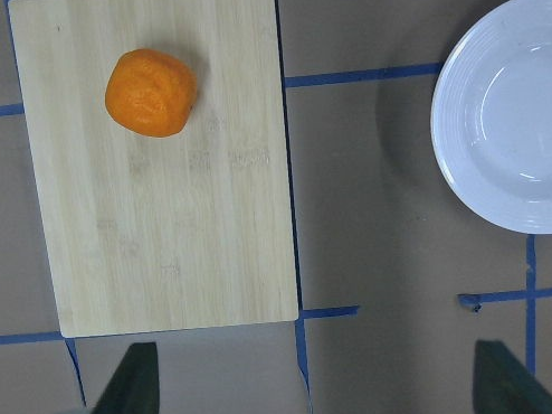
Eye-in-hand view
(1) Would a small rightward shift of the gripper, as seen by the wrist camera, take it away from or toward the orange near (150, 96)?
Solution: away from
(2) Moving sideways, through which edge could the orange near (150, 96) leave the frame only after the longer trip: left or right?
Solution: right
